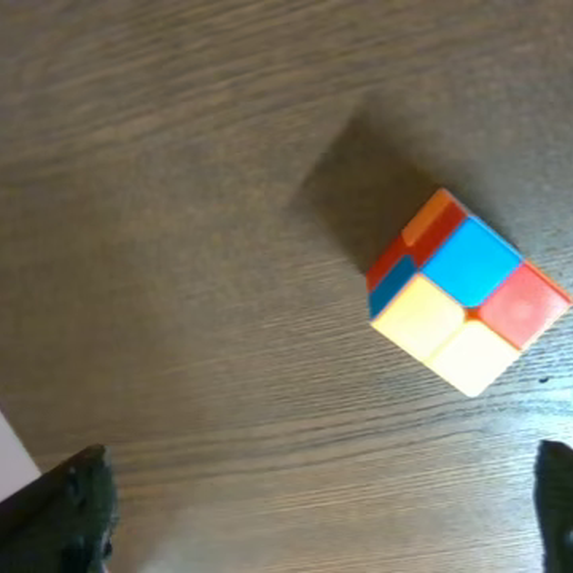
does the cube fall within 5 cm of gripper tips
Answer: No
